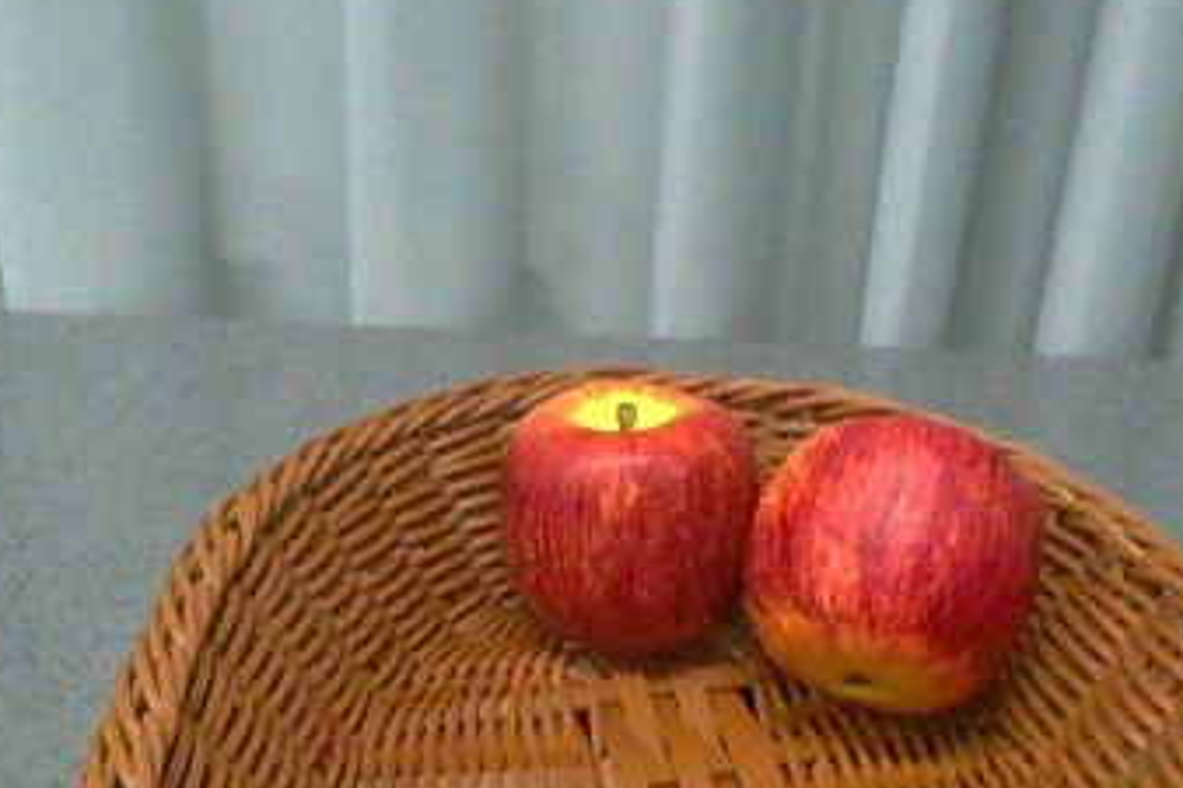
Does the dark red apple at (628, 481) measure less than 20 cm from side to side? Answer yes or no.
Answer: yes
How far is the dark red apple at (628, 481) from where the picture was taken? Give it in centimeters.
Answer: approx. 33.5 cm
